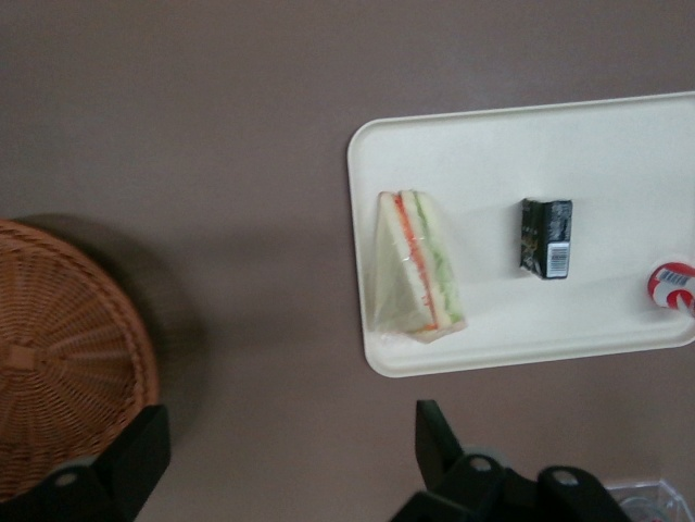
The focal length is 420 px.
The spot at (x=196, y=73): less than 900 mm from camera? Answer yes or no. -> Yes
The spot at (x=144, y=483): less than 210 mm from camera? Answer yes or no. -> Yes
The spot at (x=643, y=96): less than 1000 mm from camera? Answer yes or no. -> Yes
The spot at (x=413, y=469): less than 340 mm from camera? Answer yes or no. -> No
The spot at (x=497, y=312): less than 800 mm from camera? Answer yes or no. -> Yes
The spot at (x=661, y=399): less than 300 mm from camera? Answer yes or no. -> No
